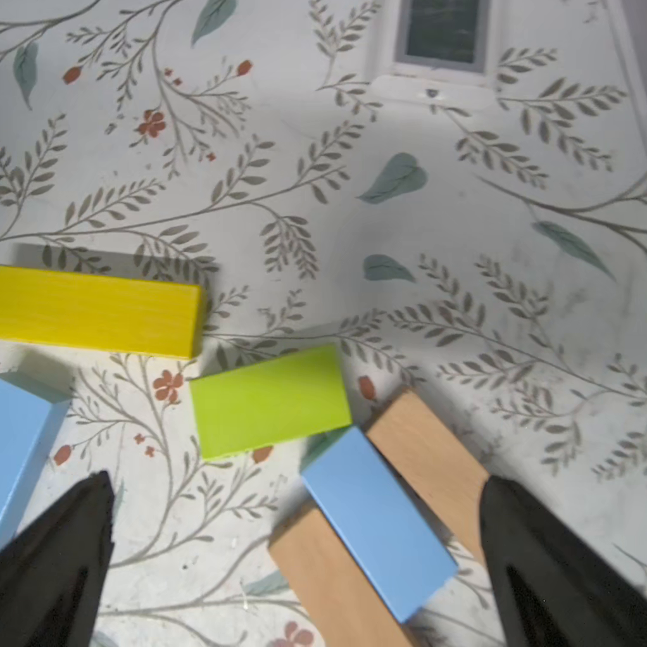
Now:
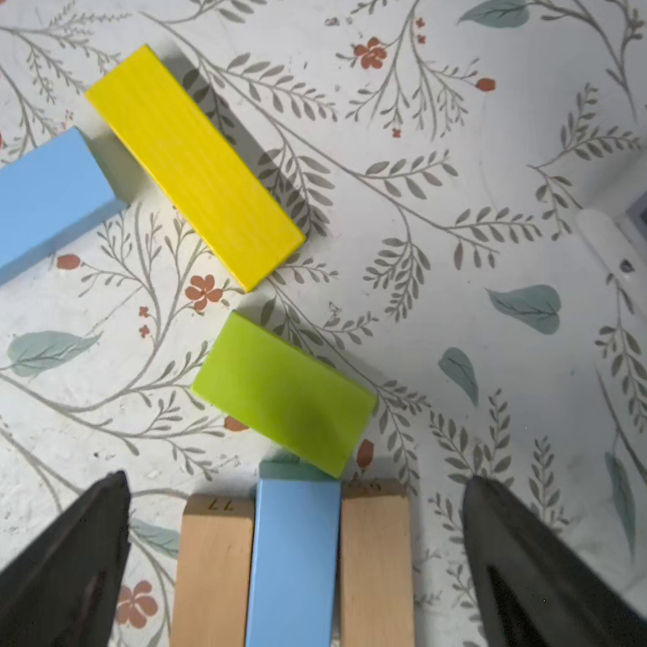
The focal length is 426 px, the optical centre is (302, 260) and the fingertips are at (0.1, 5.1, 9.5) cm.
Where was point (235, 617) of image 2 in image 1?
[359, 585]
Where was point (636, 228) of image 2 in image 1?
[410, 64]
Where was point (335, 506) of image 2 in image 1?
[364, 442]
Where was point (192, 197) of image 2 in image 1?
[108, 333]
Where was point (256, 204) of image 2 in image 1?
[152, 297]
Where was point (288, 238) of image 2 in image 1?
[190, 297]
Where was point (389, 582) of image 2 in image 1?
[448, 459]
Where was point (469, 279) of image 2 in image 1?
[339, 202]
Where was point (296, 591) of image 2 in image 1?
[385, 523]
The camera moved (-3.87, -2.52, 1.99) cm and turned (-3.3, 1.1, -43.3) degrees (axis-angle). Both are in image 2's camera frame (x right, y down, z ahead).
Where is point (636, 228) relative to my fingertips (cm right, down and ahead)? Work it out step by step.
Same point in image 1: (410, 64)
Lens distortion: small, but non-square pixels can throw off triangulation
Estimated depth ≈ 16.3 cm
Right of the camera = (x − centre x) × depth / focal length = (636 − 302) × 16.3 / 426 = 12.8 cm
Down from the camera = (y − centre y) × depth / focal length = (228 − 260) × 16.3 / 426 = -1.2 cm
Offset = (right, down, depth) − fingertips = (12.8, -1.2, 16.3) − (0.1, 5.1, 9.5) = (12.7, -6.3, 6.8) cm
Between the fingers? no
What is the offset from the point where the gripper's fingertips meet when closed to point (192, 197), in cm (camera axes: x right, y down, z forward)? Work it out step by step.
Same point in image 1: (108, 333)
Lens distortion: small
Without the rotation = (108, 333) rotated by (3.3, -1.1, 43.3) degrees = (110, 154)
Disparity in x = 110 − 192 = -82 px
Pixels from centre = 110 − 302 = -192 px
Depth = (focal length × move right − pixels from centre × move ahead) / disparity = (426 × (-3.87) − (-192) × 1.99) / (-82) = (-1648.62 − (-382.08)) / (-82) = -1266.54 / (-82) = 15.4 cm
Right of the camera ≈ -4.0 cm
Down from the camera ≈ -2.1 cm
Offset = (right, down, depth) − fingertips = (-4.0, -2.1, 15.4) − (0.1, 5.1, 9.5) = (-4.1, -7.2, 5.9) cm
Between the fingers? no
